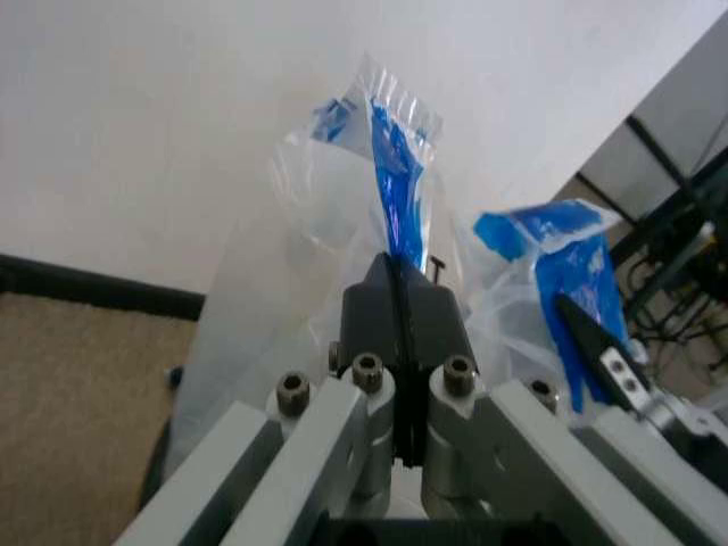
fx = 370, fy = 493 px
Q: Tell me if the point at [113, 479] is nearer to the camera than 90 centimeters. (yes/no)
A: yes
